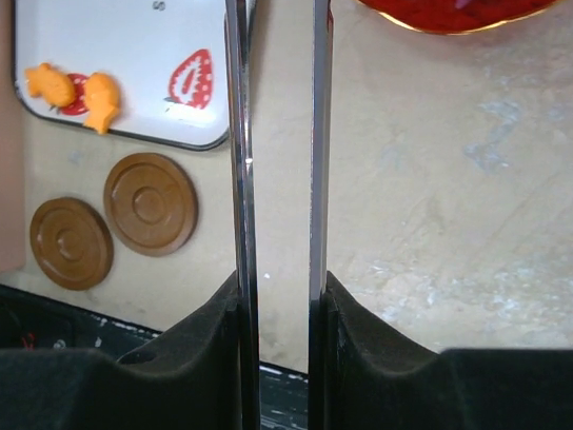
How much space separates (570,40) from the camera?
317mm

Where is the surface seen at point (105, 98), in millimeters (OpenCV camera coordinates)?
(-178, -114, 410)

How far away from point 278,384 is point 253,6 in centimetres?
37.0

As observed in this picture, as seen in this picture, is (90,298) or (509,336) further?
(90,298)

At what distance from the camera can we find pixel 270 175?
401 mm

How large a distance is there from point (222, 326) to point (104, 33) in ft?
1.385

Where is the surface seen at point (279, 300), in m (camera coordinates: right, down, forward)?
(-0.007, 0.088, 0.422)

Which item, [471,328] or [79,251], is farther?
[79,251]

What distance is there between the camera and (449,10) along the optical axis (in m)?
0.327

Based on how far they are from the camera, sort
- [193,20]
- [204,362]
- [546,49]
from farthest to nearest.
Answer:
[193,20] > [546,49] > [204,362]

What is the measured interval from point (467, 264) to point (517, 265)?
41 mm

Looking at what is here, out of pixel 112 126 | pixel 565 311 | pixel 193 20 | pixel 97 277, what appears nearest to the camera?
pixel 565 311

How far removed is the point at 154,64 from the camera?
411 millimetres

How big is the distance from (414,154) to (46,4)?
401 mm

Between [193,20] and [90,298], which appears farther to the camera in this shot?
[90,298]

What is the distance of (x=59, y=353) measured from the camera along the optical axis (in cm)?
3.4

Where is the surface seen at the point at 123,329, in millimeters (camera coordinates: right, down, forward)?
(-193, 135, 482)

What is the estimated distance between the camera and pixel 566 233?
0.339 m

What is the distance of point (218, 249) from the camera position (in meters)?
0.431

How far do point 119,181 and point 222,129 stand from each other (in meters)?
0.134

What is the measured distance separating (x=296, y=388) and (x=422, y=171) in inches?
10.08

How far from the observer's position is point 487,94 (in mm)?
338

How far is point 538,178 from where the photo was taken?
338mm
